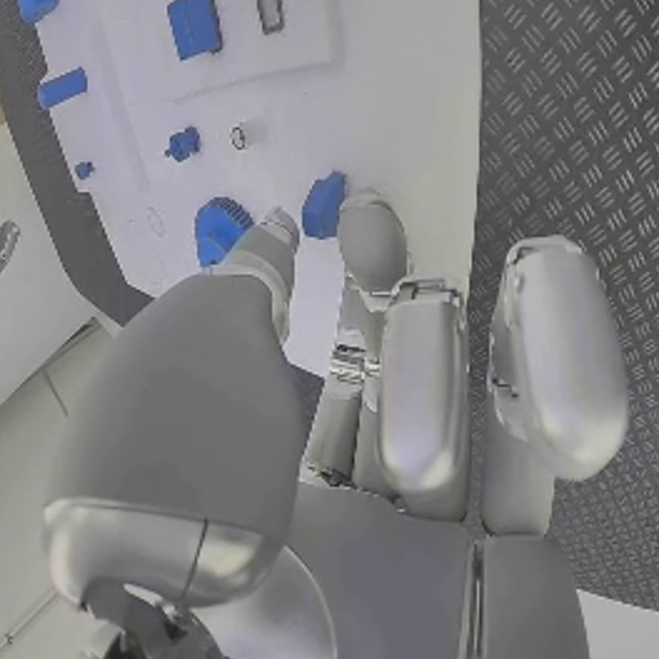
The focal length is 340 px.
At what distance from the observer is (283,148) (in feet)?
0.496

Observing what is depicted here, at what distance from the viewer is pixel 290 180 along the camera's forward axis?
0.525ft

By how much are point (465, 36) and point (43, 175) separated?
0.575 m

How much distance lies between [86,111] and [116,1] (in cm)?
9.5

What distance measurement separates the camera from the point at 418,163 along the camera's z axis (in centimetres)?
12.4

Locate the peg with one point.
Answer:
(325, 205)

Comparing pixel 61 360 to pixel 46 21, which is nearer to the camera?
pixel 46 21

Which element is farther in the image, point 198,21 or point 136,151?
point 136,151

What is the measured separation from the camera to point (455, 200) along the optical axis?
125 mm

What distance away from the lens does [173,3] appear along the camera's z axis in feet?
0.341

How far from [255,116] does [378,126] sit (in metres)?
0.063

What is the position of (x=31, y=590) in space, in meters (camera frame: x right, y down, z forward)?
(-0.836, 0.642, 0.637)

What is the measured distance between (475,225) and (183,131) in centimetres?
16.7

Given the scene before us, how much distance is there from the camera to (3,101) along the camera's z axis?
1.130 ft

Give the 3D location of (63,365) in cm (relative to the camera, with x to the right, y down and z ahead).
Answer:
(-116.1, 15.4, 119.7)

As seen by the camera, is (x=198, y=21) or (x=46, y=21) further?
(x=46, y=21)

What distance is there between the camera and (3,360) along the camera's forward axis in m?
1.017

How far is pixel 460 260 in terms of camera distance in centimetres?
13.8
